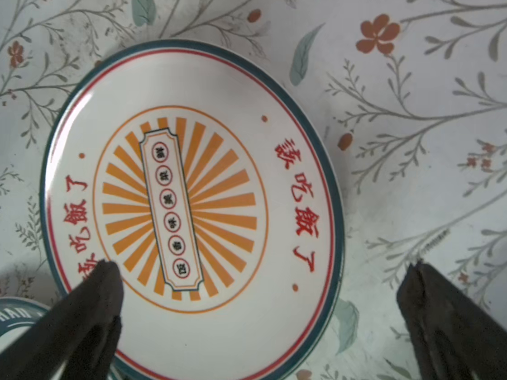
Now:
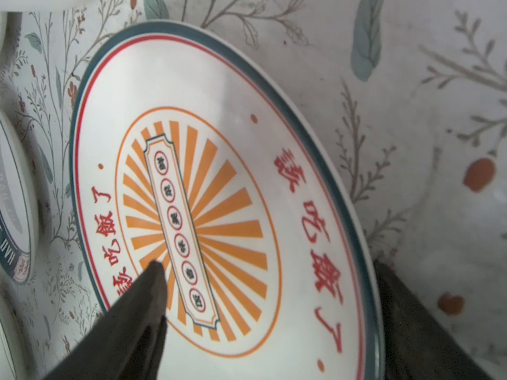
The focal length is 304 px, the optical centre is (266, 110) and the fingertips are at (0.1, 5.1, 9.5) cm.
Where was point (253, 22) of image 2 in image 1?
[229, 35]
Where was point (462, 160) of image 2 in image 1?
[338, 134]
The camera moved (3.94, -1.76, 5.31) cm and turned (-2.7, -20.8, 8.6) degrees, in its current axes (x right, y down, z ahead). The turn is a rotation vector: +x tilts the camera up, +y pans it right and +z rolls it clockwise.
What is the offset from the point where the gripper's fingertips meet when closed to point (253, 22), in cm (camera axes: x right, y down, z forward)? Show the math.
Match in image 1: (229, 35)
Lens distortion: small
With the camera's turn undone = (229, 35) rotated by (2.7, 20.8, -8.6) degrees = (328, 16)
Disparity in x = 328 - 253 = 75 px
Pixels from centre = 328 - 266 = 62 px
Depth = (focal length * move right - pixels from centre * move ahead) / disparity = (304 * 3.94 - 62 * 5.31) / 75 = (1197.76 - 329.22) / 75 = 868.54 / 75 = 11.6 cm
Right of the camera: about -0.5 cm
Down from the camera: about -3.1 cm
Offset = (right, down, depth) - fingertips = (-0.5, -3.1, 11.6) - (0.1, 5.1, 9.5) = (-0.6, -8.2, 2.1) cm
Between the fingers? no
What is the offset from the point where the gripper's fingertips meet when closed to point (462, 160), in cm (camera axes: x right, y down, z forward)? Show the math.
Match in image 1: (338, 134)
Lens distortion: small
With the camera's turn undone = (338, 134) rotated by (2.7, 20.8, -8.6) degrees = (474, 100)
Disparity in y = 100 - 160 = -60 px
Pixels from centre = 100 - 110 = -10 px
Depth = (focal length * move down - pixels from centre * move ahead) / disparity = (304 * (-1.76) - (-10) * 5.31) / (-60) = (-535.04 - (-53.1)) / (-60) = -481.94 / (-60) = 8.0 cm
Right of the camera = (x - centre x) * depth / focal length = (462 - 266) * 8.0 / 304 = 5.2 cm
Down from the camera = (y - centre y) * depth / focal length = (160 - 110) * 8.0 / 304 = 1.3 cm
Offset = (right, down, depth) - fingertips = (5.2, 1.3, 8.0) - (0.1, 5.1, 9.5) = (5.1, -3.8, -1.5) cm
Between the fingers? no
